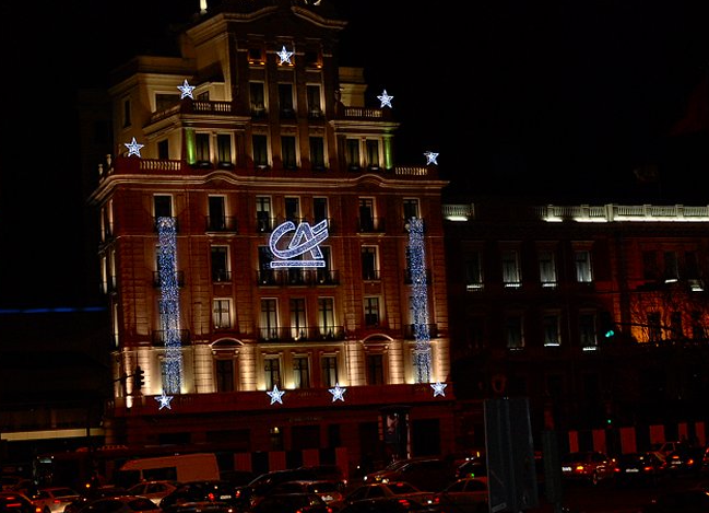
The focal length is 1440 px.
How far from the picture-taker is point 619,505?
47.1m

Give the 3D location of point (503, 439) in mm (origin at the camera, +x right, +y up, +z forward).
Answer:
(1578, -1938, 15334)

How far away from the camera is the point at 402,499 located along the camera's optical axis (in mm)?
34836

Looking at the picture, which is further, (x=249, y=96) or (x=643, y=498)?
(x=249, y=96)

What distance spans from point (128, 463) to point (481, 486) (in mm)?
21431

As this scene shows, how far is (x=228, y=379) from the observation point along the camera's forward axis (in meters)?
78.1

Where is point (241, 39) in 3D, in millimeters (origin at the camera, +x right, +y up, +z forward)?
(-6198, 11913, 79091)

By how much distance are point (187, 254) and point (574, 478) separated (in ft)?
84.0

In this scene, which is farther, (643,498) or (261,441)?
(261,441)

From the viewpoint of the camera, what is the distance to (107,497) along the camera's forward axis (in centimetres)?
4587

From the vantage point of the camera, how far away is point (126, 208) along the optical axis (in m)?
76.3

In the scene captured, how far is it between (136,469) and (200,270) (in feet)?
58.3

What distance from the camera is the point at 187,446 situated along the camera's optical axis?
224 feet

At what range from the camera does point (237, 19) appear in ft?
259

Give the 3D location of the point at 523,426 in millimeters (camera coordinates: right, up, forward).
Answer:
(1783, -1784, 15212)

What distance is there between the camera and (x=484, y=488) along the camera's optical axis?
46409mm

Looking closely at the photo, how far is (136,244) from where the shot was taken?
76.6 meters

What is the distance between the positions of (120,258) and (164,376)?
6692 millimetres

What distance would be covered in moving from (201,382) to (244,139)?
1351 cm

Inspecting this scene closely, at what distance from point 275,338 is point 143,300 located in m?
7.76

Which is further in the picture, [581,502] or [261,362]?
[261,362]
